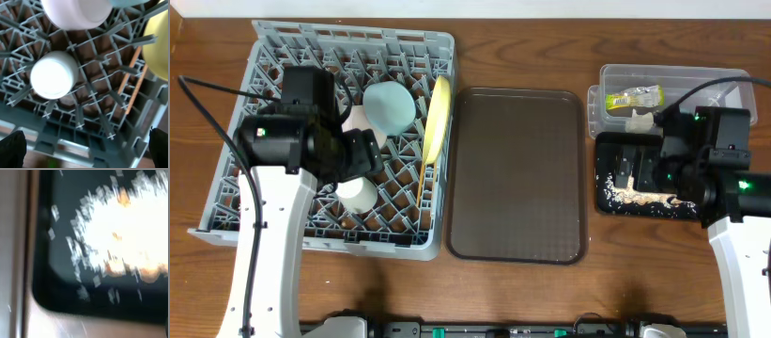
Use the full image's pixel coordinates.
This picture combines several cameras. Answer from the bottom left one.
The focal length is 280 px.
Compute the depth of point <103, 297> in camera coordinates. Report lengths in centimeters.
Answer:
Close to 29.5 centimeters.
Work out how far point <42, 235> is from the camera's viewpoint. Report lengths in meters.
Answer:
The depth is 0.285 meters.
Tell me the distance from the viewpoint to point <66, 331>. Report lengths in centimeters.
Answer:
About 30.1 centimeters from the camera.
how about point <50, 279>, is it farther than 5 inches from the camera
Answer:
yep
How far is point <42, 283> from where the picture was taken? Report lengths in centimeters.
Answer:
28.4 centimeters, roughly.
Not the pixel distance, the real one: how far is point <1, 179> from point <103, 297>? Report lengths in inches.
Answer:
~6.4 inches
